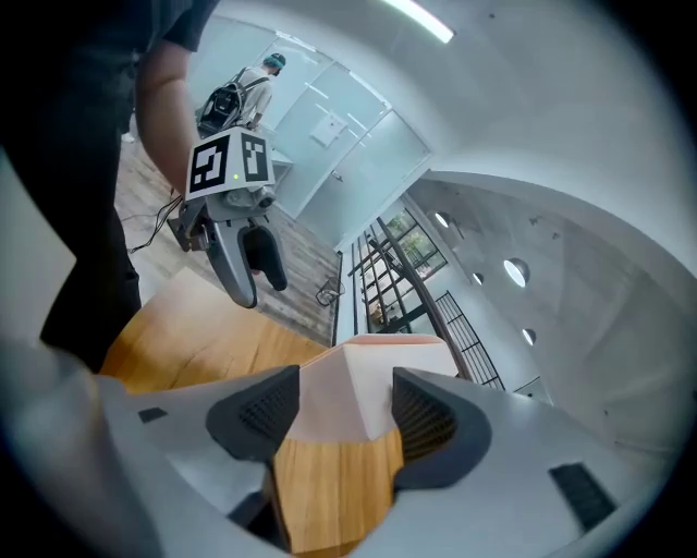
camera-nearest of the spot at (x=308, y=216) and the spot at (x=489, y=348) ... spot at (x=308, y=216)
depth of the spot at (x=351, y=304) (meters) ... 1.97
the spot at (x=463, y=261) depth (meters) ... 4.65
which nearer the spot at (x=344, y=266) vs the spot at (x=277, y=301) ... spot at (x=277, y=301)
the spot at (x=344, y=266) to the spot at (x=308, y=216) dist (meters) ... 1.06
the spot at (x=379, y=206) distance from lens (meters) ... 2.49
distance from the spot at (x=379, y=206) to the spot at (x=463, y=261) (meters) ... 3.91
